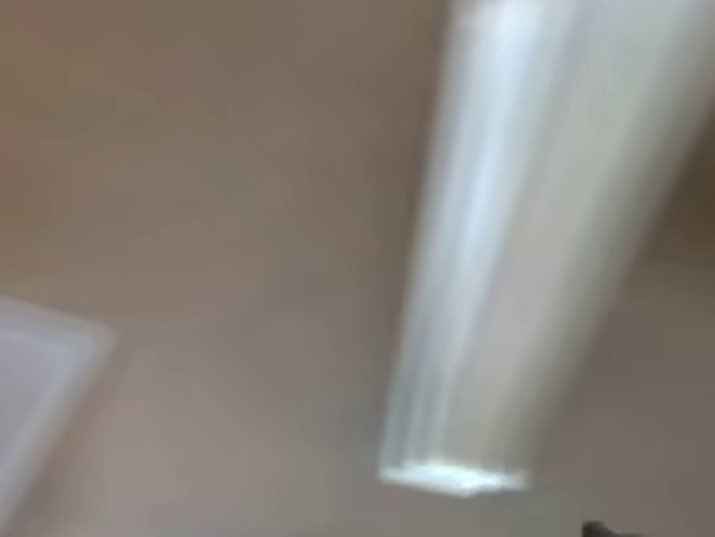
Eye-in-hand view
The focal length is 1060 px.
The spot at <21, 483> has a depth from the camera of 290 mm.
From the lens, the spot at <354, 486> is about 296 mm away.
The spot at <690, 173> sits 335 mm from the camera.
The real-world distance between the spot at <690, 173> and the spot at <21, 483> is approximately 217 mm.
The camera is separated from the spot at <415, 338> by 312 mm.
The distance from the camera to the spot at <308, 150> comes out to 332 mm.
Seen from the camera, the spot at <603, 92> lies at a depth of 343 mm.
